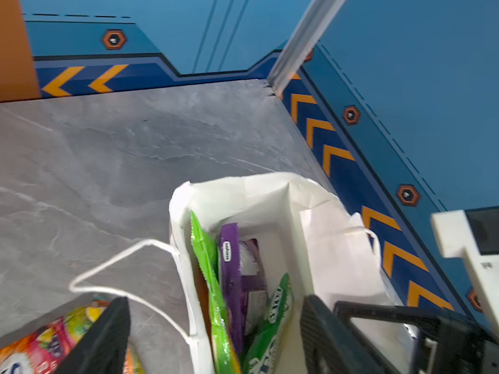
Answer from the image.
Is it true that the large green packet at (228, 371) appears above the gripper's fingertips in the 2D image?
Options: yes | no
no
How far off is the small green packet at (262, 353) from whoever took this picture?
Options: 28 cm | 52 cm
28 cm
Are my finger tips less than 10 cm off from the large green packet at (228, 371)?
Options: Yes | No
No
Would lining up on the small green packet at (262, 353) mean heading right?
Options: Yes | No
Yes
